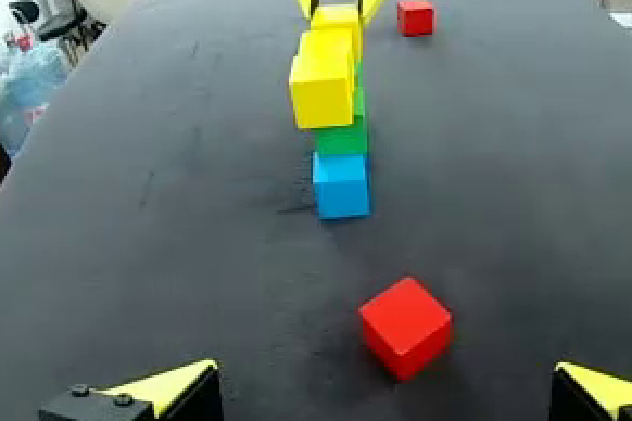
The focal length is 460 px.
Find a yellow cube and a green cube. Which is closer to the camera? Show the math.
Yellow cube: pixel (322, 68), depth ≈ 23.1 cm
Green cube: pixel (346, 139), depth ≈ 26.4 cm
Compare the depths: 23.1 < 26.4
Closer to the camera: yellow cube
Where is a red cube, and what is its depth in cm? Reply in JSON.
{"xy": [409, 328], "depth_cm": 19.2}
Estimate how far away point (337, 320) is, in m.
0.229
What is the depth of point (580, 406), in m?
0.085
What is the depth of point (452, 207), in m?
0.281
